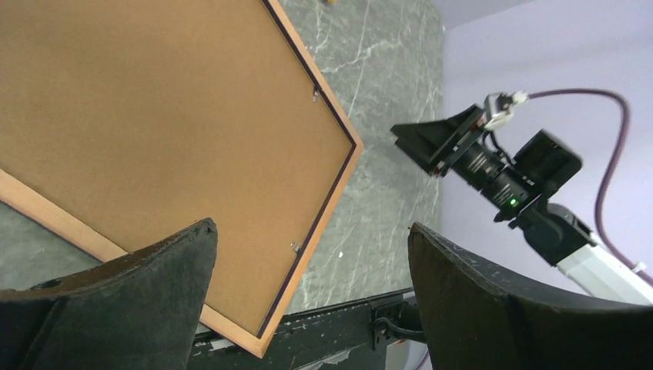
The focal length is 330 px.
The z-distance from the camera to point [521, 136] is 80.2 centimetres.
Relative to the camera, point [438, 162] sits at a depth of 46.6 centimetres.
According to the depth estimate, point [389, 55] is 65.9 centimetres from the camera.
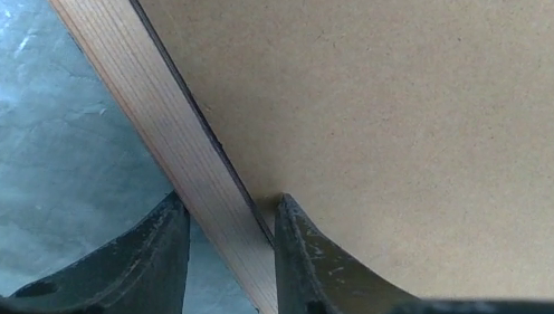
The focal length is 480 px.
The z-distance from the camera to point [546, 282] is 23.0 centimetres.
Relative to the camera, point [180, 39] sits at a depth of 13.0 centimetres.
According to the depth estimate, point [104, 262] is 8.7 centimetres from the camera.
